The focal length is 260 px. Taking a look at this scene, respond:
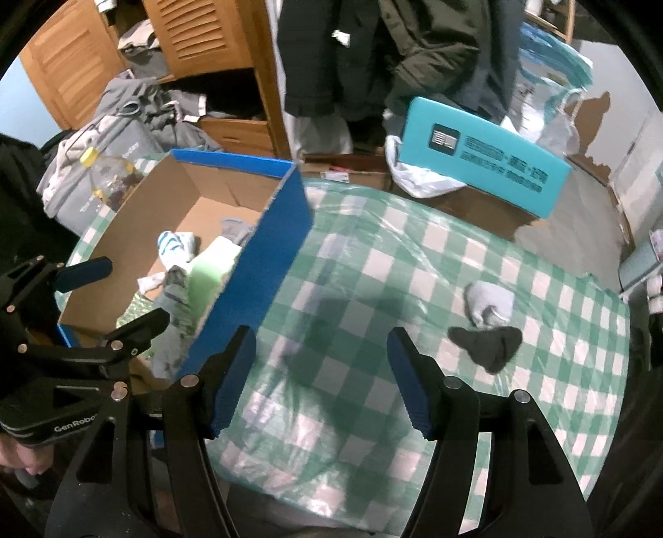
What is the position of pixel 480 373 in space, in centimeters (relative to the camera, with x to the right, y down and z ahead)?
(19.2, 12.7, 24.4)

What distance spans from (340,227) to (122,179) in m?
0.338

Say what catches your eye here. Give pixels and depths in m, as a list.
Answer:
- black sock (489, 343): 0.223 m
- checked tablecloth (373, 265): 0.301 m
- grey sock (489, 302): 0.234 m

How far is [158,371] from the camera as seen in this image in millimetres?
204

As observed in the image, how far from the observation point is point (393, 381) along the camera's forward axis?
251 mm

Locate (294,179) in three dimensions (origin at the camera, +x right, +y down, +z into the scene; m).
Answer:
(-0.026, -0.088, 0.246)

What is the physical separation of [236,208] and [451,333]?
346 millimetres

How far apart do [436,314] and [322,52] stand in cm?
51.5

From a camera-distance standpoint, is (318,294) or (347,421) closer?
(347,421)

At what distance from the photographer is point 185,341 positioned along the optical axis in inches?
8.38

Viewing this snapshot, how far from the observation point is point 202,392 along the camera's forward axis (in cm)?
7.0

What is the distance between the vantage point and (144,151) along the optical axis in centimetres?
50.7

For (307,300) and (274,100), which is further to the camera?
(274,100)

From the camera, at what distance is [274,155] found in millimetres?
833

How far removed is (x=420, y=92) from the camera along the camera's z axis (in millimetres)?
333

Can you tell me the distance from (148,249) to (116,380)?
317 mm

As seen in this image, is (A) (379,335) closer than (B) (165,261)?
Yes

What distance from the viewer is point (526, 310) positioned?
0.260 meters
